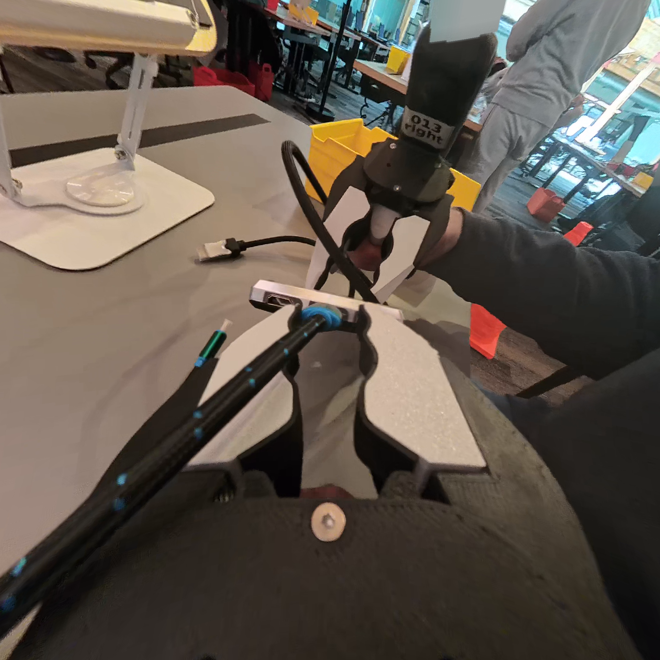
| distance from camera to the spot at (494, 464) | 6.2cm |
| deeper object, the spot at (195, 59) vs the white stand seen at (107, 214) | the spot at (195, 59) |
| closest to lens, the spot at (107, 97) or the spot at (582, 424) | the spot at (582, 424) |
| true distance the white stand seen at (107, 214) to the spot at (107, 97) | 37.5cm |
